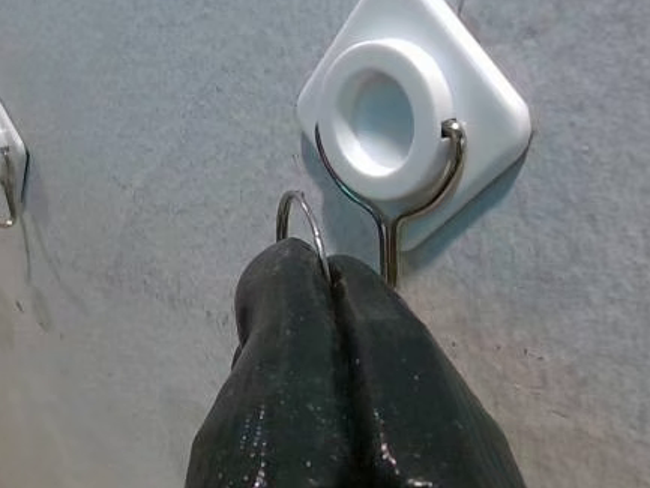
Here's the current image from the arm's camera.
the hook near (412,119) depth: 11.7 cm
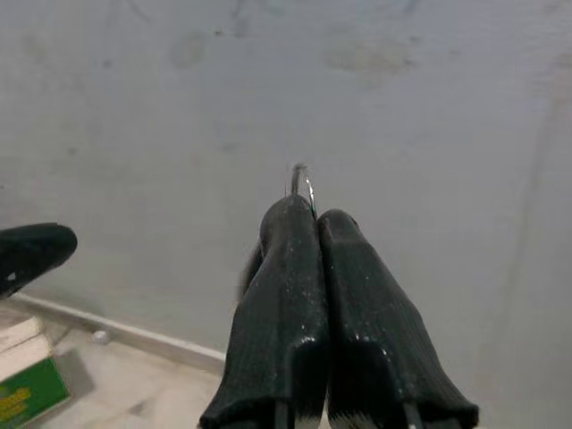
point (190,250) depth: 81.3 cm
